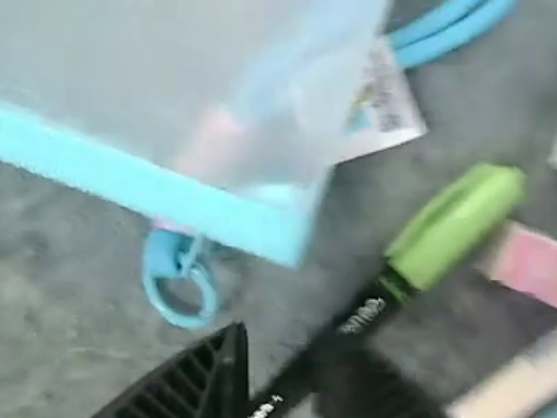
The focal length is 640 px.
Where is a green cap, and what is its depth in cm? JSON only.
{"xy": [474, 204], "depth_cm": 17.0}
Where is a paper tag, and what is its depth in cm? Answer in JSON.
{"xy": [533, 263], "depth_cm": 16.9}
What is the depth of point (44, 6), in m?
0.163
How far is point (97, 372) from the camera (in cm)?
17.7
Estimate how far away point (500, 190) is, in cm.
17.1
